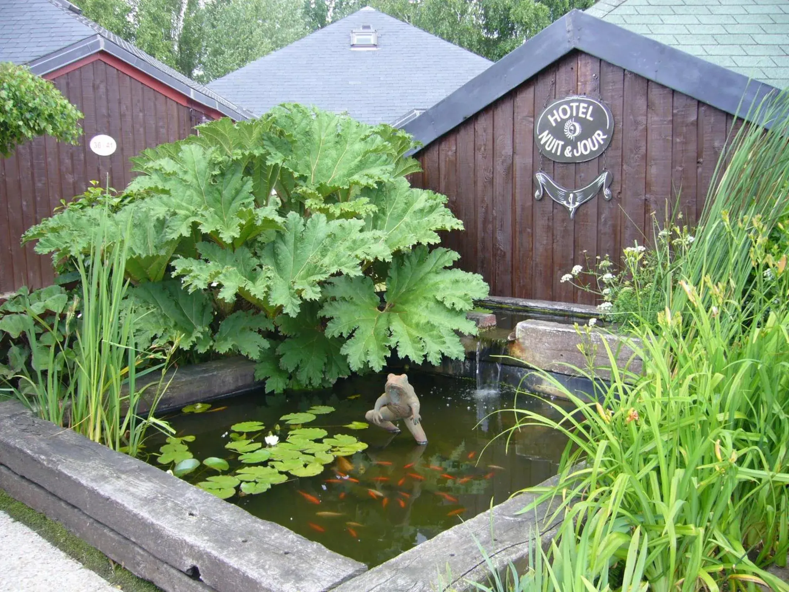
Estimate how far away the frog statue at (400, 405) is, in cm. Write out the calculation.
Edge pixels: (389, 373), (426, 443)
Physical size ≈ 36.8 cm
Size in the image = √((426 - 389)² + (443 - 373)²) = 79 px
Focal length ≈ 700 px
Depth = focal length · physical size / size in the image = 700 · 36.8 / 79 = 326.1 cm
